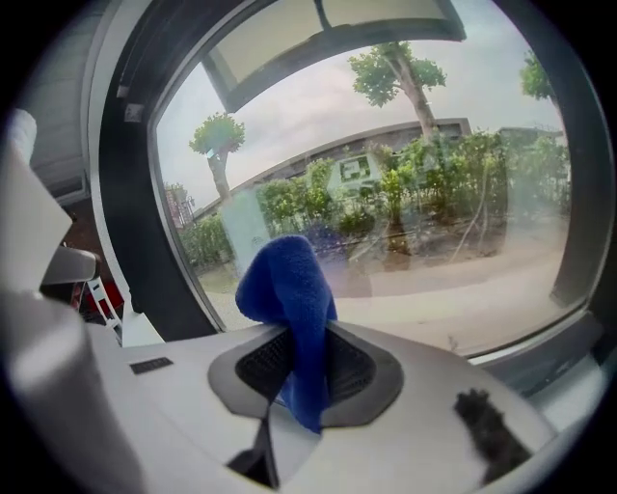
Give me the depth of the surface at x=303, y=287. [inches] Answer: Approx. 3.8 inches
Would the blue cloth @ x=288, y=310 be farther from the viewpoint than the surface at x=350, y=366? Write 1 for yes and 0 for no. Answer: 1
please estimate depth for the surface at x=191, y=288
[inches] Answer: Approx. 11.1 inches
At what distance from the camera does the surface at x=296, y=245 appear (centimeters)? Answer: Approx. 10.4 centimeters
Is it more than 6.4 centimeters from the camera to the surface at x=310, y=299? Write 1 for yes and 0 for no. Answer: 1
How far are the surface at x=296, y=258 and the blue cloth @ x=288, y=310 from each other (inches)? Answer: Approx. 1.4 inches
